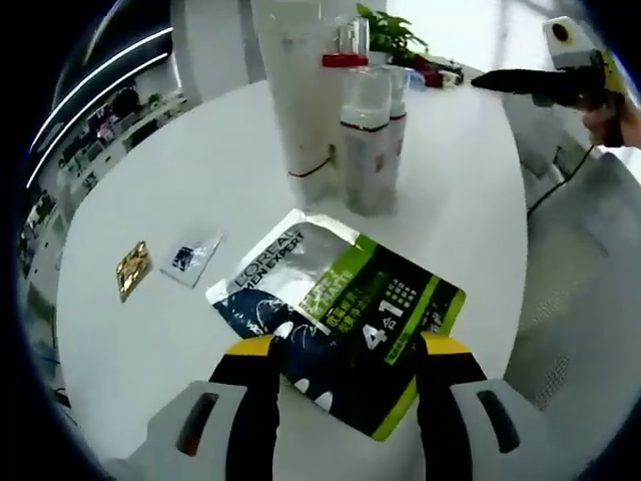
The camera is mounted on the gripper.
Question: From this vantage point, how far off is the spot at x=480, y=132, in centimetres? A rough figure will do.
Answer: 35

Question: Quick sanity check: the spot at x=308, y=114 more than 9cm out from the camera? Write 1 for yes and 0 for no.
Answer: 1

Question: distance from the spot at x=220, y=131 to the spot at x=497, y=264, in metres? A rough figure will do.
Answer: 0.51

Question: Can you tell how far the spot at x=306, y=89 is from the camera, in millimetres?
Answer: 118

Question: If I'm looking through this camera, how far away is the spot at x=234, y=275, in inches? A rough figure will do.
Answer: 6

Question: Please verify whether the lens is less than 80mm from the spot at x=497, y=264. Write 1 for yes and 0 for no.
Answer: 0

